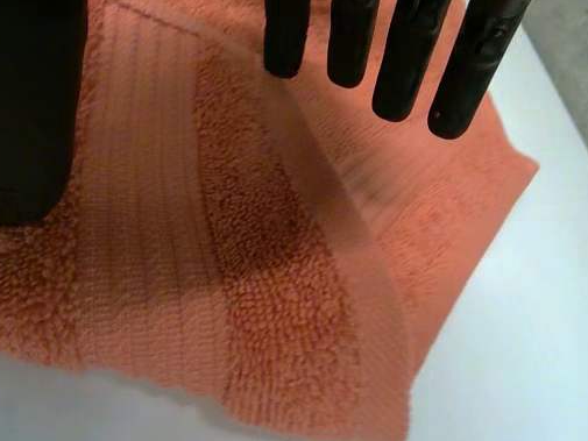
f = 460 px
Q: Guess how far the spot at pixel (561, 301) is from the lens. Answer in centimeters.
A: 27.6 centimeters
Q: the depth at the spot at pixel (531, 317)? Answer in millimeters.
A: 245 millimeters
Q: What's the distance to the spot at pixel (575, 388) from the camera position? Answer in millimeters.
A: 245 millimeters
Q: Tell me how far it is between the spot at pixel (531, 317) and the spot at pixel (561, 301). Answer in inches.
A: 1.8 inches
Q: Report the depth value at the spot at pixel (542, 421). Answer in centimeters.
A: 21.2 centimeters
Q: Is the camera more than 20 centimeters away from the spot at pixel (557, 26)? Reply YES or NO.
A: YES
